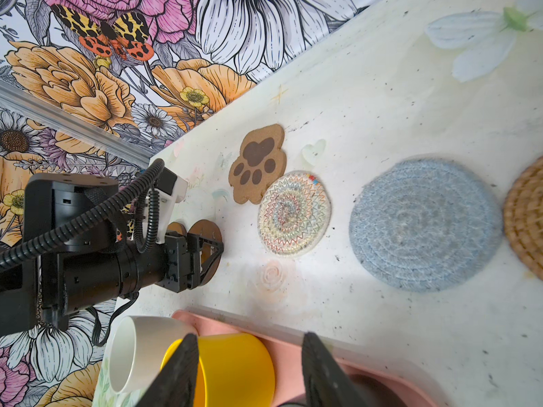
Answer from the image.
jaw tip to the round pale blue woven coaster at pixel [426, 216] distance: 7.2 inches
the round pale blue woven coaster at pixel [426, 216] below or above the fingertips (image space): above
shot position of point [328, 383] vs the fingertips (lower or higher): lower
